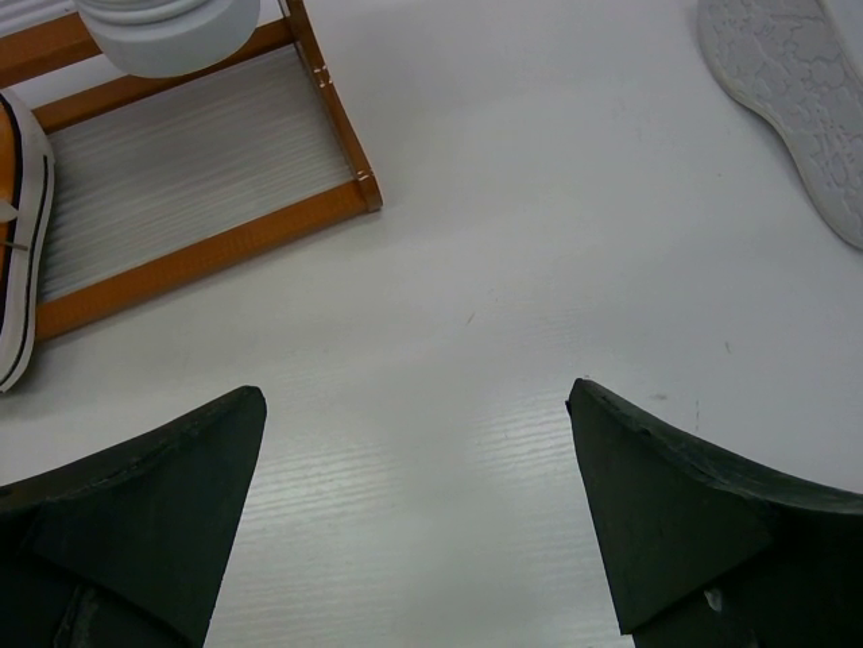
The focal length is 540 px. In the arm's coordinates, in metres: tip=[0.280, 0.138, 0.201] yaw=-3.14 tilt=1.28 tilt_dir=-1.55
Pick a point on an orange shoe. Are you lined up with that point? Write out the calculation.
Orange shoe: pixel (24, 149)
Spot straight below the gripper: (451, 480)
Error right in the picture ≈ -0.279 m
Error up in the picture ≈ 0.211 m
Picture right, in the arm's axes = (cos(yaw), sin(yaw)) = (cos(-3.14), sin(-3.14)) = (-1.000, -0.002)
Picture up, in the arm's axes = (-sin(yaw), cos(yaw)) = (0.002, -1.000)
Move = error right × picture right + error up × picture up = -0.279 × (-1.000, -0.002) + 0.211 × (0.002, -1.000) = (0.279, -0.210) m
Goal = tip + move = (0.280, 0.138) + (0.279, -0.210) = (0.559, -0.072) m
Distance to move = √(0.279² + (-0.210)²) = 0.349 m
Lined up (within 0.02 m)? 0.349 ≥ 0.02, so no
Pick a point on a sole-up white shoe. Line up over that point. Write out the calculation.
Sole-up white shoe: pixel (786, 57)
Spot straight below the gripper: (451, 480)
Error right in the picture ≈ 0.227 m
Error up in the picture ≈ 0.255 m
Picture right, in the arm's axes = (cos(yaw), sin(yaw)) = (cos(-3.14), sin(-3.14)) = (-1.000, -0.002)
Picture up, in the arm's axes = (-sin(yaw), cos(yaw)) = (0.002, -1.000)
Move = error right × picture right + error up × picture up = 0.227 × (-1.000, -0.002) + 0.255 × (0.002, -1.000) = (-0.226, -0.255) m
Goal = tip + move = (0.280, 0.138) + (-0.226, -0.255) = (0.054, -0.117) m
Distance to move = √((-0.226)² + (-0.255)²) = 0.341 m
Lined up before the move (within 0.02 m)? 0.341 ≥ 0.02, so no
